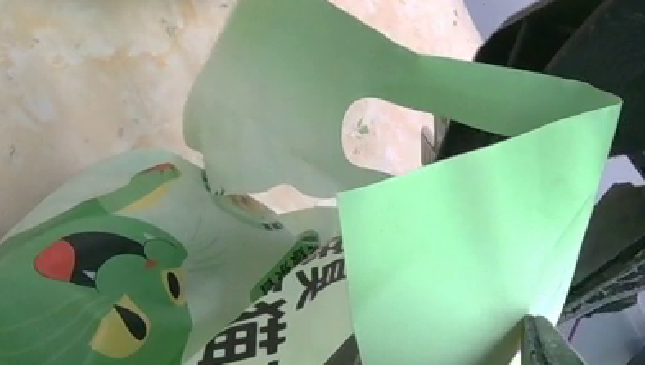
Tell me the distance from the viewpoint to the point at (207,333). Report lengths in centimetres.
about 24.6 cm
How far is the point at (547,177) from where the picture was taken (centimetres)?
about 12.8 cm
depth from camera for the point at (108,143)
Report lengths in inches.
about 15.7 in
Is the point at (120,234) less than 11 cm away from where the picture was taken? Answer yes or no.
no
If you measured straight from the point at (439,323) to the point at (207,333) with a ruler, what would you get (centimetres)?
about 14.0 cm
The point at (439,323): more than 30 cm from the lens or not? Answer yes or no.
no
